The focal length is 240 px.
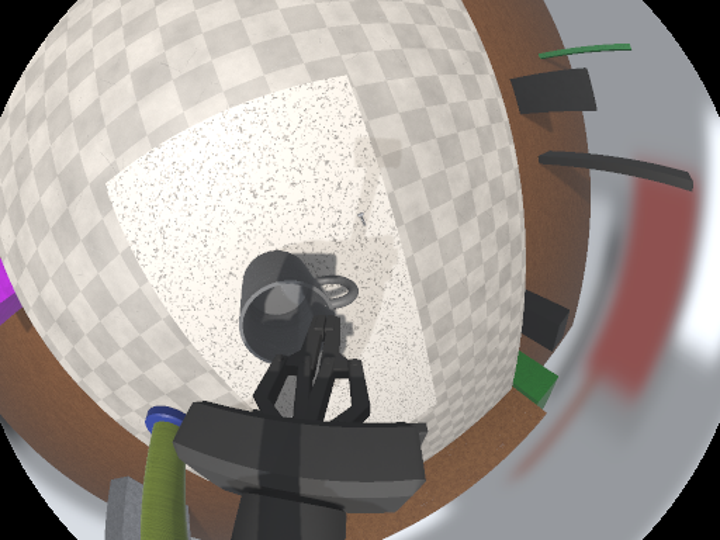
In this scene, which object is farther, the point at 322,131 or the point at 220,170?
the point at 322,131

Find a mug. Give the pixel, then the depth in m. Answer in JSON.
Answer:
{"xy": [284, 304], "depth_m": 0.277}

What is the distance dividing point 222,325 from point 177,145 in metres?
0.211

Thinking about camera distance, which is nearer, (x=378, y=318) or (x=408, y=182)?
(x=408, y=182)

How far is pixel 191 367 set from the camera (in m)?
0.251

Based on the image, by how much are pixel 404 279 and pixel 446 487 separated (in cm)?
76.9

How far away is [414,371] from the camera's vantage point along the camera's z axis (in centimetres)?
42.4

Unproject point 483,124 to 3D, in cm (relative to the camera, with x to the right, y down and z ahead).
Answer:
(20.5, -24.2, 31.8)

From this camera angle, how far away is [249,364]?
0.935ft

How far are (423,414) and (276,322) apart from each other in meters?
0.455

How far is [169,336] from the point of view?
229 mm

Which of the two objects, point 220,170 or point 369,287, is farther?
point 369,287

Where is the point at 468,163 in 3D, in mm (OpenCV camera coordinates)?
(170, -166, 329)

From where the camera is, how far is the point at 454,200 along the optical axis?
33.8 centimetres

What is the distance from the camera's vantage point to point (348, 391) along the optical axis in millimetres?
371

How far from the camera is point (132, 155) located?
0.155 m

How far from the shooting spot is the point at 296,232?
0.857ft

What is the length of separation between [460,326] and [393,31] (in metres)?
0.513
